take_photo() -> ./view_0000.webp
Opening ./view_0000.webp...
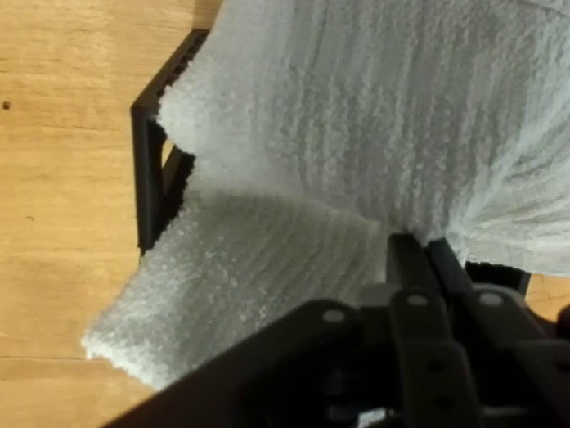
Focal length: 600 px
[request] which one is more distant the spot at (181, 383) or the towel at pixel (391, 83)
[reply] The towel at pixel (391, 83).
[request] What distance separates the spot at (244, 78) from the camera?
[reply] About 177 millimeters.
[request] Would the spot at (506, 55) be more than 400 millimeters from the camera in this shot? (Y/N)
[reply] N.
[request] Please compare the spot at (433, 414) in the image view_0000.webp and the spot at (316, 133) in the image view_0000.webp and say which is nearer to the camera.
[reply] The spot at (433, 414) in the image view_0000.webp.
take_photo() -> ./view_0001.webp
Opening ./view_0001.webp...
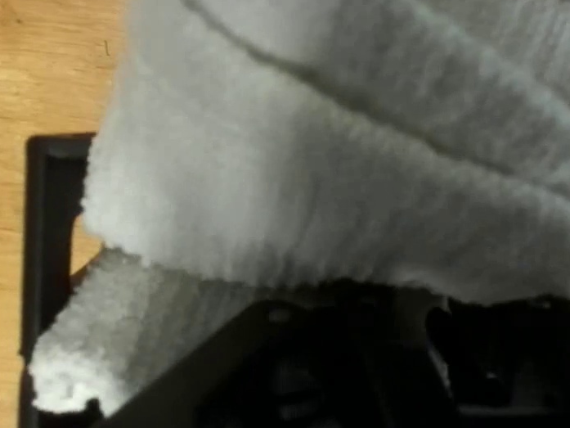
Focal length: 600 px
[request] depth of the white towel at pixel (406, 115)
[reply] About 124 millimeters.
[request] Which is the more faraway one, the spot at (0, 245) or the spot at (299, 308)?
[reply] The spot at (0, 245).
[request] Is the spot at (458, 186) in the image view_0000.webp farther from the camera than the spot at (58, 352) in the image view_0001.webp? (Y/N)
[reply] Y.
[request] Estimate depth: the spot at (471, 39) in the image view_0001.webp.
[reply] About 122 millimeters.
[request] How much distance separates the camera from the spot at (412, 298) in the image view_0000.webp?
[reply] About 126 millimeters.
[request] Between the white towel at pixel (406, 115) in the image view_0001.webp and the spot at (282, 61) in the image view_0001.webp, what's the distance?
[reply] About 28 millimeters.
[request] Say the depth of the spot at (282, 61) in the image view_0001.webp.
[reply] About 123 millimeters.
